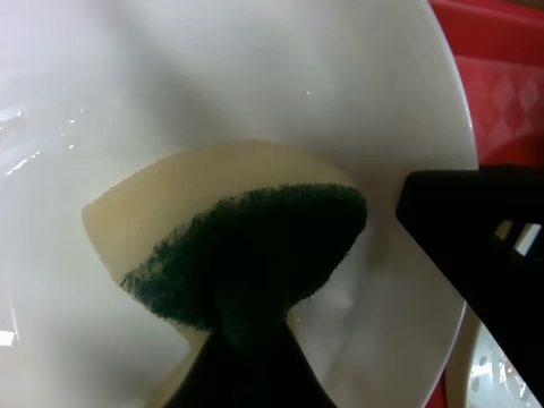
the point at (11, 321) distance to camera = 3.6 in.
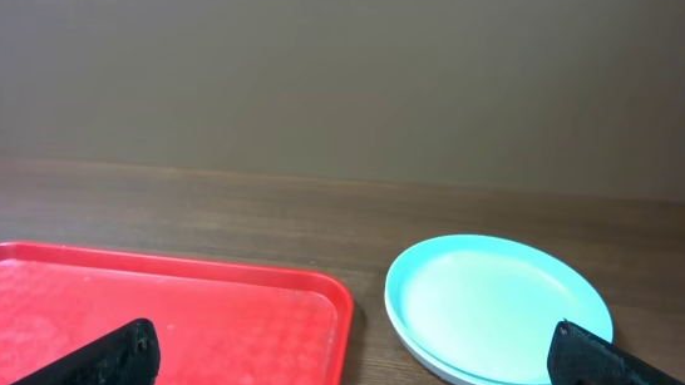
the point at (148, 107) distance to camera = 25.6 in.
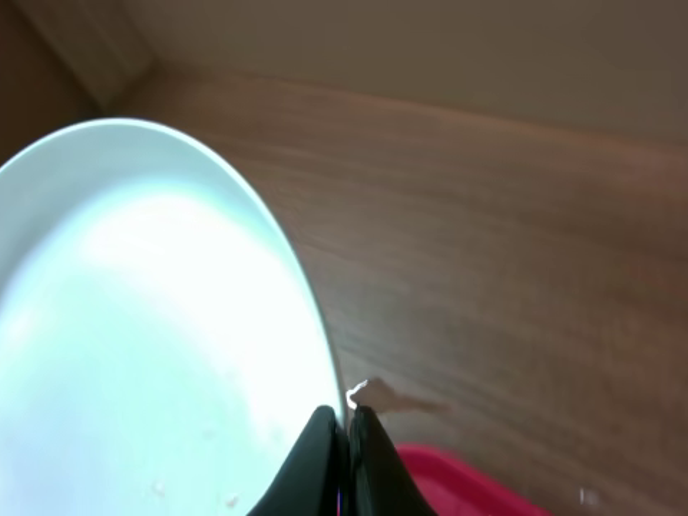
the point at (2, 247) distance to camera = 6.6 in.
